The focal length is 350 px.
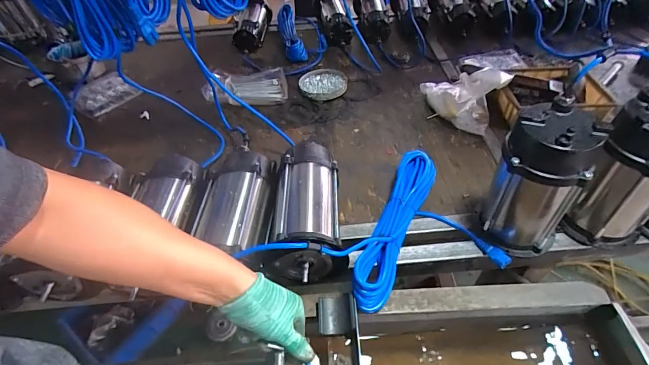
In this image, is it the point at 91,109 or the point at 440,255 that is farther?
the point at 91,109

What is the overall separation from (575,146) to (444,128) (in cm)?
41.6

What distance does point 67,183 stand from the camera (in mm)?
363

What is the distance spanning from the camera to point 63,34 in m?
1.19

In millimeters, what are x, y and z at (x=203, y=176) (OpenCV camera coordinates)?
(-248, -13, 721)

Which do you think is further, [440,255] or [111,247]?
[440,255]

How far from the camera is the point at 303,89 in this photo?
1001mm

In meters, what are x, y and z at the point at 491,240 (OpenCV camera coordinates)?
(0.309, 0.106, 0.652)

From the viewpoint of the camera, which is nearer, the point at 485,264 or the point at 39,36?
the point at 485,264

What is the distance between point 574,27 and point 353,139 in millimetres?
799

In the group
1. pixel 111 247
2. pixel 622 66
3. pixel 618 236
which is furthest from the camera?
pixel 622 66

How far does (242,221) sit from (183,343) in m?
0.96

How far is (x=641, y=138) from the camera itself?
500 millimetres

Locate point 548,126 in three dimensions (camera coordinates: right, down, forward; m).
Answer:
(0.324, -0.081, 0.509)

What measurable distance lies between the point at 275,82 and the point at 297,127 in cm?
21.4

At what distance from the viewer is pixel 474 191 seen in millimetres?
743

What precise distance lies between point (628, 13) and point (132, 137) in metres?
1.57

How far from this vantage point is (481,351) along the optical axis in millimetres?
688

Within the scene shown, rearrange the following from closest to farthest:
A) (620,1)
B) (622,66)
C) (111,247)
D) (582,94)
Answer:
1. (111,247)
2. (582,94)
3. (622,66)
4. (620,1)

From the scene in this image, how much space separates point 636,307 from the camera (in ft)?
4.10

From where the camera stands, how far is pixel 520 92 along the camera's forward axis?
905 millimetres

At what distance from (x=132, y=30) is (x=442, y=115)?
71.2 cm

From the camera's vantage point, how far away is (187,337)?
1295mm
